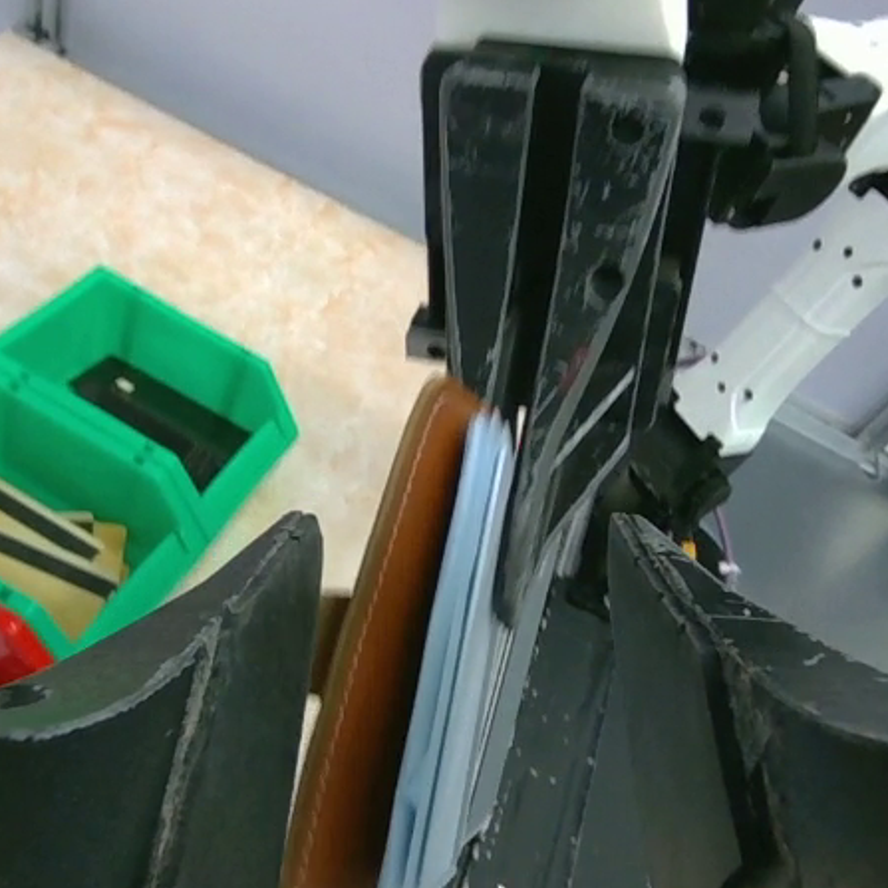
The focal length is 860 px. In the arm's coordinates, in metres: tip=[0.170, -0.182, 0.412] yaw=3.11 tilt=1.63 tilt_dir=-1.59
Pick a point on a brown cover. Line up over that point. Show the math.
Brown cover: at (342, 807)
Going straight down, the gripper lands at: (437, 589)
Error right in the picture ≈ -0.010 m
Error up in the picture ≈ -0.033 m
Picture right, in the arm's axes = (cos(yaw), sin(yaw)) = (cos(3.11), sin(3.11)) = (-1.000, 0.032)
Picture up, in the arm's axes = (-sin(yaw), cos(yaw)) = (-0.032, -1.000)
Move = error right × picture right + error up × picture up = -0.010 × (-1.000, 0.032) + (-0.033) × (-0.032, -1.000) = (0.011, 0.033) m
New position = tip + move = (0.170, -0.182) + (0.011, 0.033) = (0.181, -0.149) m
Length of the move = √(0.011² + 0.033²) = 0.035 m
Lined up to begin with (within 0.02 m)? 0.035 ≥ 0.02, so no
